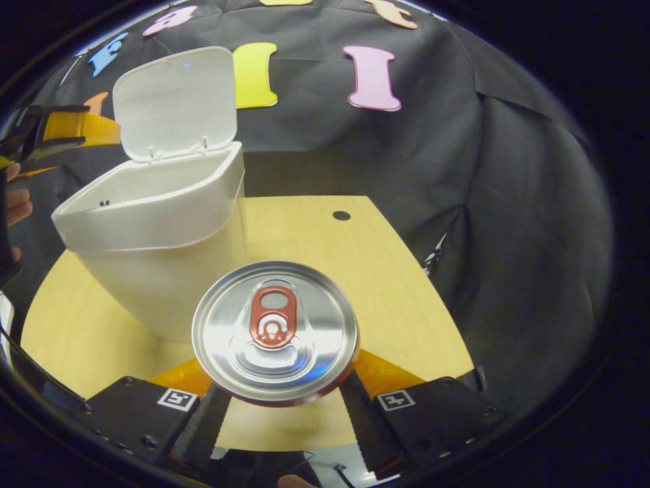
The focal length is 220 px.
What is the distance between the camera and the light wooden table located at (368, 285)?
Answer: 0.433 metres
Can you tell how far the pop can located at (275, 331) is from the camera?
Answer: 0.082 metres
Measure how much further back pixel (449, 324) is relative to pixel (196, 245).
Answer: 0.206 metres
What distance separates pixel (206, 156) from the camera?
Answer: 0.240 metres
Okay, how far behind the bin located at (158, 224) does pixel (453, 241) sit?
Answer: 0.677 metres
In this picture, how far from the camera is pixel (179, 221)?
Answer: 0.131 metres
